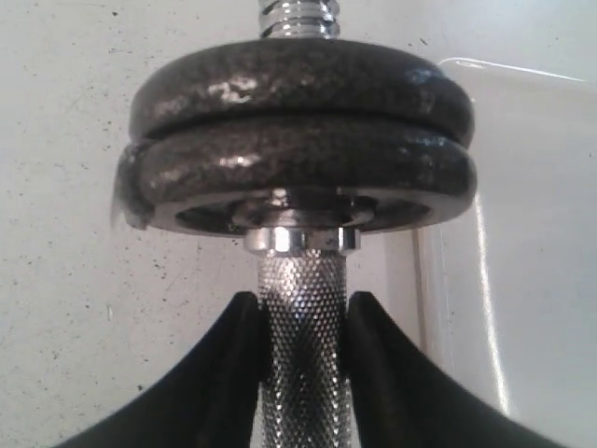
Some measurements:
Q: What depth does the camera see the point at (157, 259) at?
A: 14.9 cm
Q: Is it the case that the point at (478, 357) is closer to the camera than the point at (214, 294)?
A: no
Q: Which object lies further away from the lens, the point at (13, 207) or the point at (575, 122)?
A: the point at (575, 122)
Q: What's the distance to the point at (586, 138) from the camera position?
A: 29.0 cm
